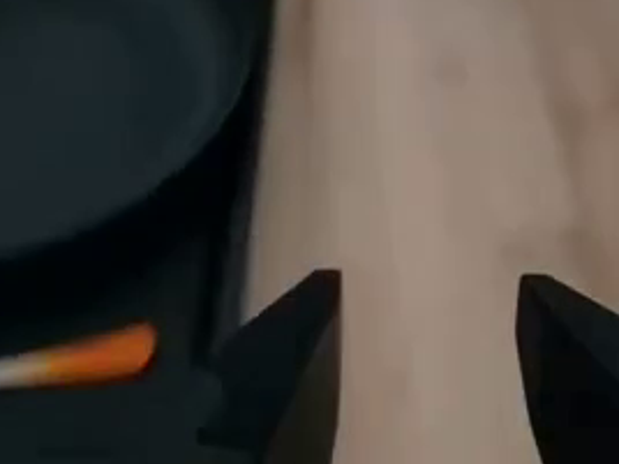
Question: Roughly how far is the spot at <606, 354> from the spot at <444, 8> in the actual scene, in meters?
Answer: 0.396 m

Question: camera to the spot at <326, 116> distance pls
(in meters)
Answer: 0.389 m

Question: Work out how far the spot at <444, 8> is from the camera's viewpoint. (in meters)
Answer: 0.441 m

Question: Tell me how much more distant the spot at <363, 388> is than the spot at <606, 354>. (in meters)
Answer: 0.223 m

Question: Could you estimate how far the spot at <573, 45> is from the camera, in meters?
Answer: 0.420 m

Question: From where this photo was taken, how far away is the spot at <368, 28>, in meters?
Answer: 0.429 m

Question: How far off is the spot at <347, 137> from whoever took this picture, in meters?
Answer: 0.380 m

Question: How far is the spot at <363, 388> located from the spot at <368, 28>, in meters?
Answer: 0.222 m

